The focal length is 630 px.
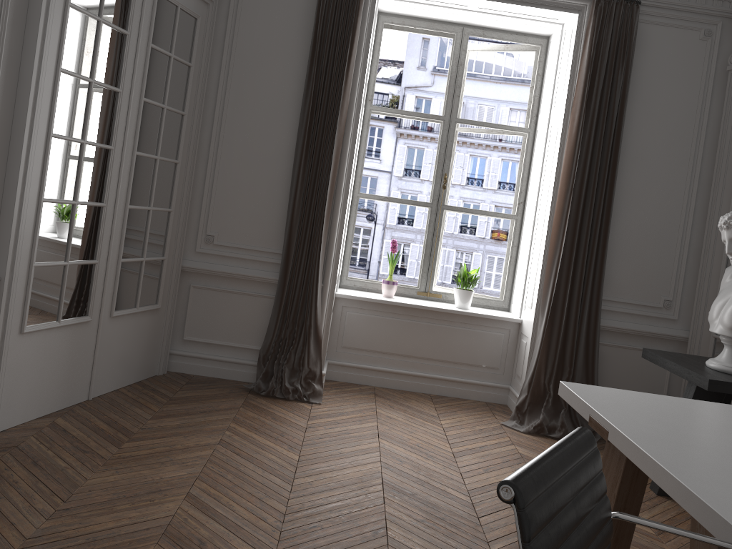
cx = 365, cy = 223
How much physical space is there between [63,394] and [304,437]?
1378 mm

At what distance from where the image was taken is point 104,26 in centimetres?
346

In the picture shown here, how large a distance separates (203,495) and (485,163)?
614cm

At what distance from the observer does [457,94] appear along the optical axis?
5.27m

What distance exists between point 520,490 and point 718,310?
3055 millimetres

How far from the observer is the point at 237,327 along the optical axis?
4.62 meters

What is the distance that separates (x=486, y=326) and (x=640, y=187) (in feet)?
5.10

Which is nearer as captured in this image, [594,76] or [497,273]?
[594,76]

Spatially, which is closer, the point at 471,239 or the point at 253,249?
the point at 253,249

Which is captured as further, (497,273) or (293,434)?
(497,273)

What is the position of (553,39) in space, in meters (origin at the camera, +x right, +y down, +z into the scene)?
(1.53, -1.50, 5.17)

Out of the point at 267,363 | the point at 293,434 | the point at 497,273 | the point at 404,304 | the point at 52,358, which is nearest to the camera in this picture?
the point at 52,358

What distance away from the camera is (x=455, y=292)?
16.7ft

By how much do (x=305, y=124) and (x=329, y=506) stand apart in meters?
2.58

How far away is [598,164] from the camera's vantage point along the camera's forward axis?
448cm

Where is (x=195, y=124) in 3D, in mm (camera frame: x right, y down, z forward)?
(-1201, -699, 4452)

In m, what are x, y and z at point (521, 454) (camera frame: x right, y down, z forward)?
(0.96, 1.43, 3.89)

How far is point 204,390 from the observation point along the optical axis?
14.0 feet

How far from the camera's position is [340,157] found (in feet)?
15.0

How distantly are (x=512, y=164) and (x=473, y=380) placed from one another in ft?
12.6

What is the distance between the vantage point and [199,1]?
4.31 meters

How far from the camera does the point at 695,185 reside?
183 inches

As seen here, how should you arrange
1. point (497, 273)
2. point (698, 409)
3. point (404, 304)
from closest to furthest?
point (698, 409)
point (404, 304)
point (497, 273)
